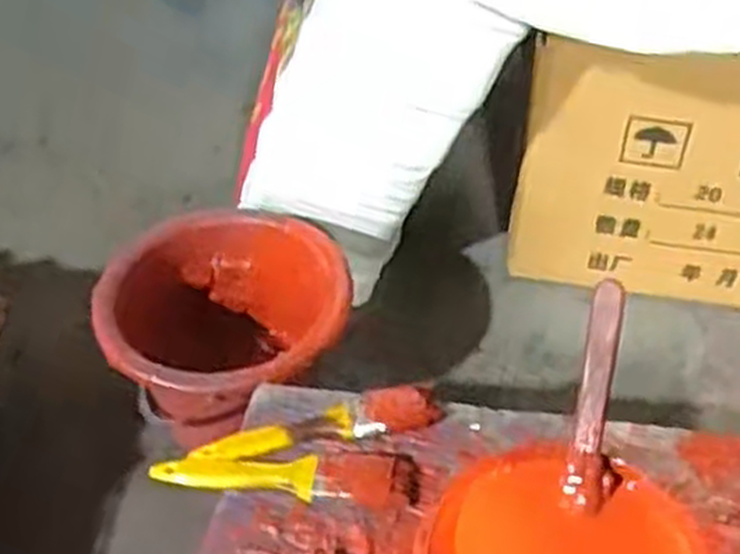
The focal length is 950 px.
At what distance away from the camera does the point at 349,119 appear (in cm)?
85.4

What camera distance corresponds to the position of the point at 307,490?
2.039ft

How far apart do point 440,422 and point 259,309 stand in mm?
291

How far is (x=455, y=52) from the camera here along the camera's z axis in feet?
2.529

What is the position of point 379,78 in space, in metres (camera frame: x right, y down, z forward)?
(0.007, -0.168, 0.810)

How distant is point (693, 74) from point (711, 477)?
1.200ft

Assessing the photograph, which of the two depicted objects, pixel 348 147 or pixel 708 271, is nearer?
pixel 348 147

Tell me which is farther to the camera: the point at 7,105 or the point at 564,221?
the point at 7,105

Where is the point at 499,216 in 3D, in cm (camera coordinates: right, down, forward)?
(15.0, -7.0, 111.5)

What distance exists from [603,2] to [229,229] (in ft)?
1.246

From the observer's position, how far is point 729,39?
0.682m

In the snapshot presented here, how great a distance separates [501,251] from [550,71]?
0.257 metres

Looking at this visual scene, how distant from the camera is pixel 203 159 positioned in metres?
1.202

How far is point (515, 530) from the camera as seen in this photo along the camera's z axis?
0.488m

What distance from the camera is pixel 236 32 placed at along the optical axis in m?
1.514

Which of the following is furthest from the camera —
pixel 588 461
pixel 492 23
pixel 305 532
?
pixel 492 23

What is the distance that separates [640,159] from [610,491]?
477mm

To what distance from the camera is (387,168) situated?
0.878 metres

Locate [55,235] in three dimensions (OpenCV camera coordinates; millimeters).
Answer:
(-387, -51, 1163)

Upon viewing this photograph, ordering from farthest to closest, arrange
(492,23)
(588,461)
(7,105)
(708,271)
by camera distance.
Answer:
(7,105)
(708,271)
(492,23)
(588,461)

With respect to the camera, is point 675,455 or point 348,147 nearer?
point 675,455

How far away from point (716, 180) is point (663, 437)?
0.318 metres

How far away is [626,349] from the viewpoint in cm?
96.1
